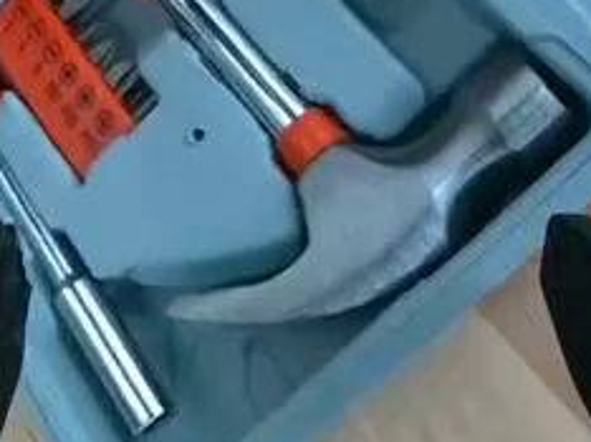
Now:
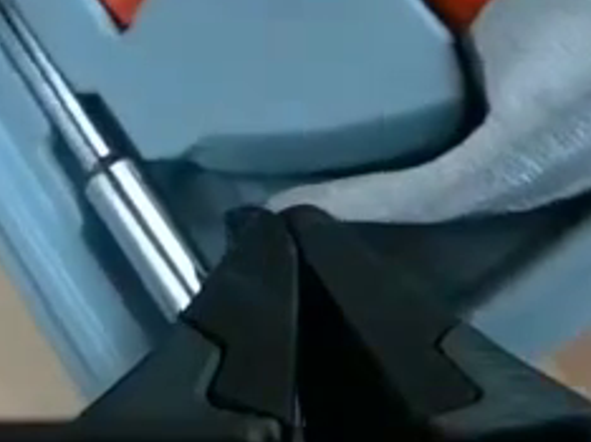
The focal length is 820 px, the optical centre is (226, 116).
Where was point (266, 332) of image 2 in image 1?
on the gripper
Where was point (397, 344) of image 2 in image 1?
on the gripper
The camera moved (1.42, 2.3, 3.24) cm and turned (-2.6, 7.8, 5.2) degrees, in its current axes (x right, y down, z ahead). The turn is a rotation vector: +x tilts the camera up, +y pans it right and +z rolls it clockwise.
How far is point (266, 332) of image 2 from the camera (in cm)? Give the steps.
Same point in image 1: it moves with the camera, so can't triangulate
Estimated depth: about 7.1 cm
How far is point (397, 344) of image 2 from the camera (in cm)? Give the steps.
Same point in image 1: it moves with the camera, so can't triangulate
Estimated depth: about 6.9 cm
